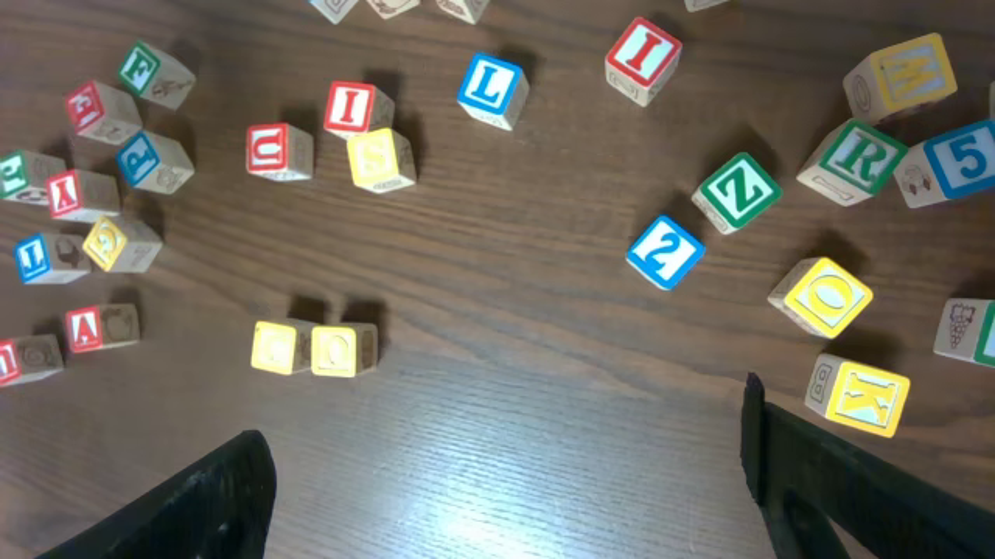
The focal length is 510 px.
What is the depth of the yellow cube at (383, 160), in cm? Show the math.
True span ≈ 3.8 cm
Edge pixels: (352, 167), (412, 155)
Span in pixels = √((412 − 352)² + (167 − 155)²) = 61 px
Distance from the camera = focal length × true span / span in pixels = 510 × 3.8 / 61 = 31.8 cm
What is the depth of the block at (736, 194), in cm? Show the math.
True span ≈ 3.0 cm
Edge pixels: (717, 172), (756, 217)
Span in pixels = √((756 − 717)² + (217 − 172)²) = 60 px
Distance from the camera = focal length × true span / span in pixels = 510 × 3.0 / 60 = 25.5 cm
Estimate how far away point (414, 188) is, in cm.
33.1
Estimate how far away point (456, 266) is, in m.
0.323
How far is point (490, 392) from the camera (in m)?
0.317
